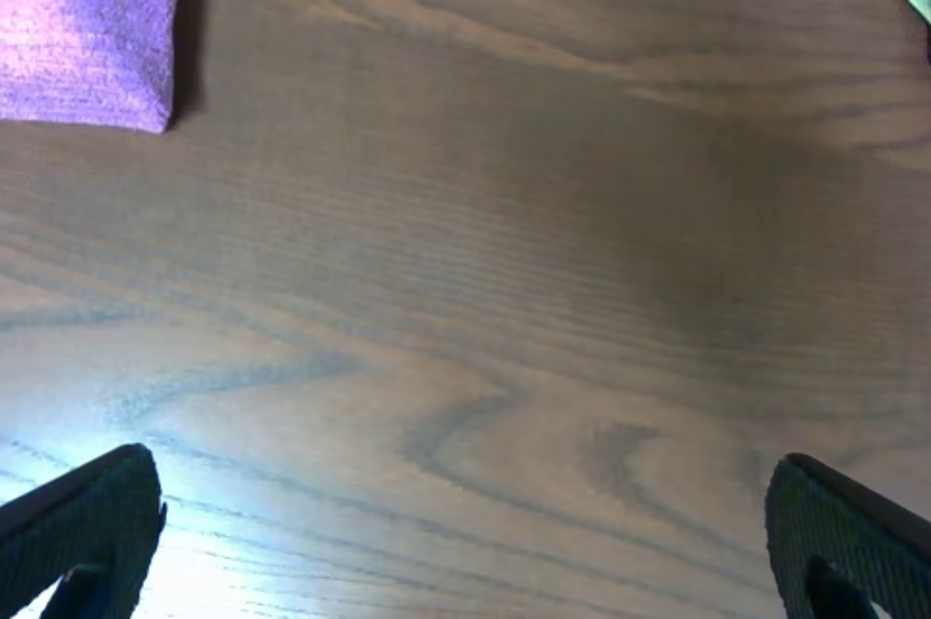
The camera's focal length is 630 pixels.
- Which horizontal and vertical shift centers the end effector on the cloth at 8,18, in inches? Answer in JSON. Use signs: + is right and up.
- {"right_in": -8.5, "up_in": 2.3}
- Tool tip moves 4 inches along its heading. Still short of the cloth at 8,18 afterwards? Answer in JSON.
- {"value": true}
